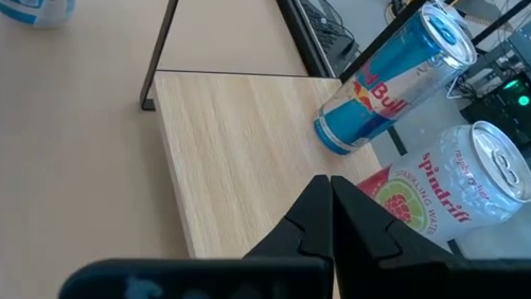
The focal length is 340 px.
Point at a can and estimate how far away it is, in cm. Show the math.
Location: (458, 185)
Opposite edges: (425, 146), (475, 228)
Apparent span = √((475 − 425)² + (228 − 146)²) = 96 px
Actual span ≈ 5.8 cm
Depth = focal length × actual span / apparent span = 340 × 5.8 / 96 = 20.5 cm
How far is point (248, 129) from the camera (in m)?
0.283
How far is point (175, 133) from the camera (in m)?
0.246
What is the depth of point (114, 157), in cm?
26.4
